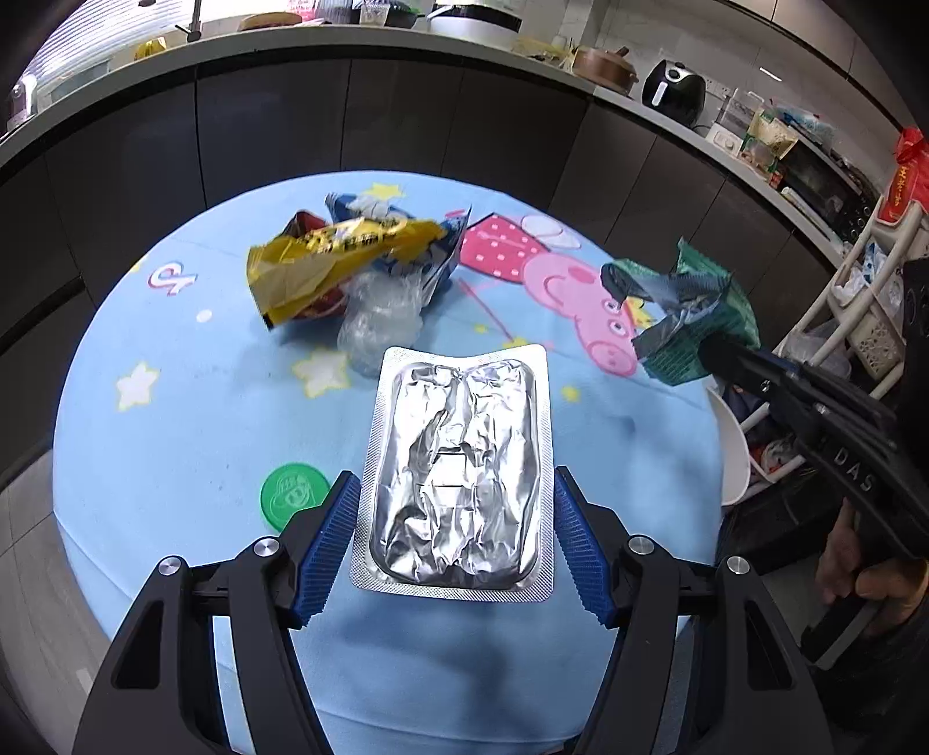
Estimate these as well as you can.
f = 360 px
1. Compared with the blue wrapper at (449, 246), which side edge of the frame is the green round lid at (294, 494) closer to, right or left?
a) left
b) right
a
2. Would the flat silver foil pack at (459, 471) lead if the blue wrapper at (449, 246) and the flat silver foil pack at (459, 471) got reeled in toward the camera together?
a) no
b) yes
b
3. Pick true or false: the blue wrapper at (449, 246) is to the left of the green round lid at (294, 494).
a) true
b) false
b
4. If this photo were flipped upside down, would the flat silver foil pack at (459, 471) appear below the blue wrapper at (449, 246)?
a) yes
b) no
b
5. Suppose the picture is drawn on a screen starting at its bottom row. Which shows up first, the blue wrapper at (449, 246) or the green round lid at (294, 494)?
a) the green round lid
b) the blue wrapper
a
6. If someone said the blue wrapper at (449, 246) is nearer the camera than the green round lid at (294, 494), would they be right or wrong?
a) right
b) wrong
b
